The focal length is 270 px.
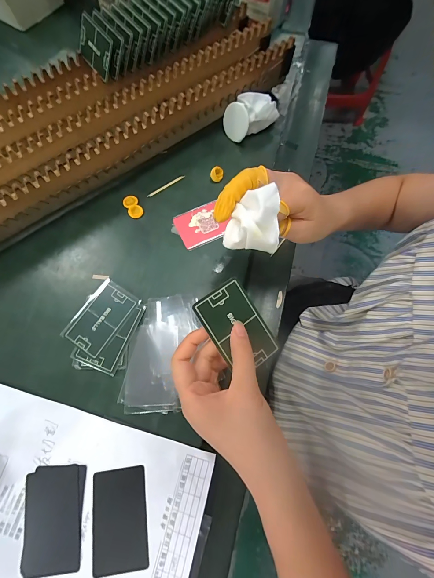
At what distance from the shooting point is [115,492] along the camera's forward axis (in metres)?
0.283

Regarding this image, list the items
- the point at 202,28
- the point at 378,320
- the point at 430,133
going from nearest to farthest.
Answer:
the point at 378,320, the point at 202,28, the point at 430,133

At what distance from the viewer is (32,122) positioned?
1.121 ft

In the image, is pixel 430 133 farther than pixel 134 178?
Yes

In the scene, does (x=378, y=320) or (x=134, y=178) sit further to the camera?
(x=134, y=178)

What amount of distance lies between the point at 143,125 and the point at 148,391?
335 millimetres

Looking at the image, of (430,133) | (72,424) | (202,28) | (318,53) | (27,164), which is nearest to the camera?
(72,424)

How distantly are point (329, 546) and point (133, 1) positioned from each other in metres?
0.658

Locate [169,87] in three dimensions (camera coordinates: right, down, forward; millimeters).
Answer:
(-73, -300, 372)

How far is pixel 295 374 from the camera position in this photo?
1.130ft

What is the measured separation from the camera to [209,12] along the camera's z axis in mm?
363

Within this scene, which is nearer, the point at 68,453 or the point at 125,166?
the point at 68,453

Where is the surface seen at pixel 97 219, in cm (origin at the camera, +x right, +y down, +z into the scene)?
(-17.7, -10.4, 37.4)

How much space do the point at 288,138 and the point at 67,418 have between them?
506mm

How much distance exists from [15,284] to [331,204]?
399mm

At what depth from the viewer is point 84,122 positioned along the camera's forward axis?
1.094 ft

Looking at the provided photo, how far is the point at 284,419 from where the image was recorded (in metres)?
0.337

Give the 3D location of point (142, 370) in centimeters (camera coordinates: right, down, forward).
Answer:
(-8.9, 9.4, 31.6)

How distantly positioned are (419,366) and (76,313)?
360 millimetres

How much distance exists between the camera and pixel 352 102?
1322 mm

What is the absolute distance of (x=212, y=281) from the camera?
353 mm

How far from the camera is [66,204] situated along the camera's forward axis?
1.186 ft

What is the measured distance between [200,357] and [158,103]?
14.64 inches
